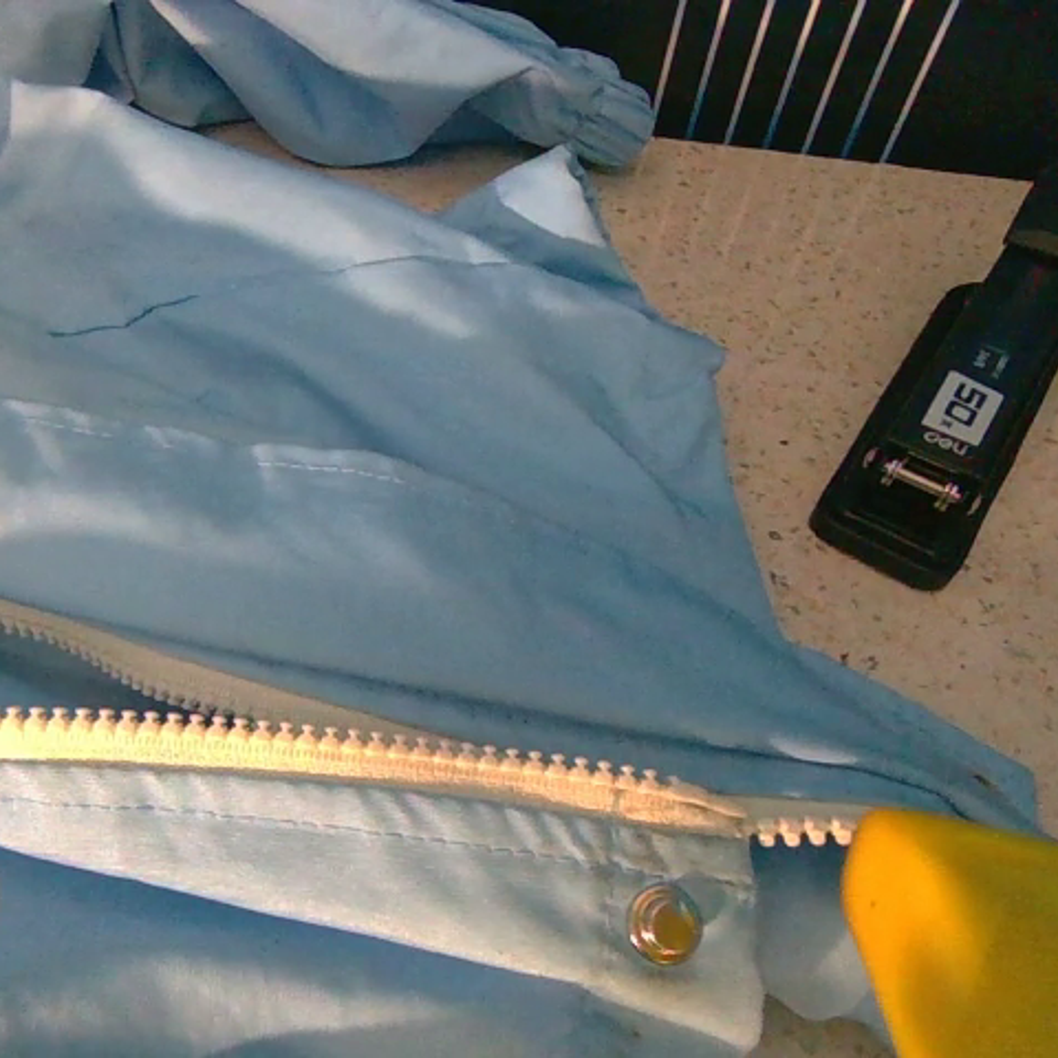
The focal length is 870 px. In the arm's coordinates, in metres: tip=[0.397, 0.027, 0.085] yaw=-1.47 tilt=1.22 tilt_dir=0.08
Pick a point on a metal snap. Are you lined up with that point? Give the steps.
Metal snap: pixel (666, 920)
Spot straight below the gripper: (389, 1022)
Gap right in the picture ≈ 0.039 m
Gap up in the picture ≈ 0.007 m
Picture right, in the arm's axes = (cos(yaw), sin(yaw)) = (cos(-1.47), sin(-1.47)) = (0.101, -0.995)
Picture up, in the arm's axes = (-sin(yaw), cos(yaw)) = (0.995, 0.101)
Move = gap right * picture right + gap up * picture up = 0.039 * (0.101, -0.995) + 0.007 * (0.995, 0.101) = (0.011, -0.038) m
Target = tip + move = (0.397, 0.027) + (0.011, -0.038) = (0.408, -0.011) m
Length of the move = sqrt(0.011^2 + (-0.038)^2) = 0.040 m
Lined up (within 0.02 m)? 0.040 >= 0.02, so no
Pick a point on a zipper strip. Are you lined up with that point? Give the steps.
Zipper strip: pixel (366, 748)
Spot straight below the gripper: (389, 1022)
Gap right in the picture ≈ -0.005 m
Gap up in the picture ≈ 0.029 m
Picture right, in the arm's axes = (cos(yaw), sin(yaw)) = (cos(-1.47), sin(-1.47)) = (0.101, -0.995)
Picture up, in the arm's axes = (-sin(yaw), cos(yaw)) = (0.995, 0.101)
Move = gap right * picture right + gap up * picture up = -0.005 * (0.101, -0.995) + 0.029 * (0.995, 0.101) = (0.028, 0.008) m
Target = tip + move = (0.397, 0.027) + (0.028, 0.008) = (0.425, 0.035) m
Length of the move = sqrt(0.028^2 + 0.008^2) = 0.029 m
Lined up (within 0.02 m)? 0.029 >= 0.02, so no
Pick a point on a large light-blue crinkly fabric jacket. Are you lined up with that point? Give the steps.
Large light-blue crinkly fabric jacket: pixel (122, 417)
Spot straight below the gripper: (389, 1022)
Gap right in the picture ≈ -0.061 m
Gap up in the picture ≈ 0.107 m
Picture right, in the arm's axes = (cos(yaw), sin(yaw)) = (cos(-1.47), sin(-1.47)) = (0.101, -0.995)
Picture up, in the arm's axes = (-sin(yaw), cos(yaw)) = (0.995, 0.101)
Move = gap right * picture right + gap up * picture up = -0.061 * (0.101, -0.995) + 0.107 * (0.995, 0.101) = (0.100, 0.072) m
Target = tip + move = (0.397, 0.027) + (0.100, 0.072) = (0.497, 0.099) m
Length of the move = sqrt(0.100^2 + 0.072^2) = 0.123 m
Lined up (within 0.02 m)? 0.123 >= 0.02, so no
